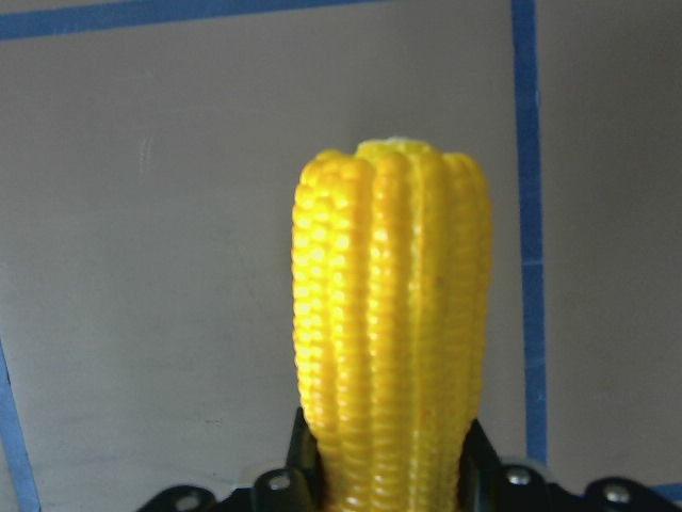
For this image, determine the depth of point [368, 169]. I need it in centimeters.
Point [368, 169] lies at roughly 11.3 centimeters from the camera.

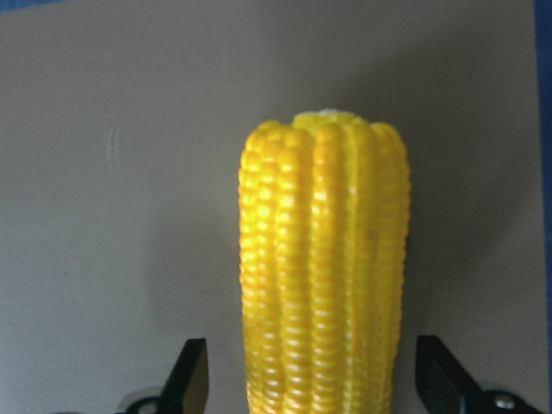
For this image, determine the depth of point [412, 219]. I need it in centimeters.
Point [412, 219] lies at roughly 15.1 centimeters from the camera.

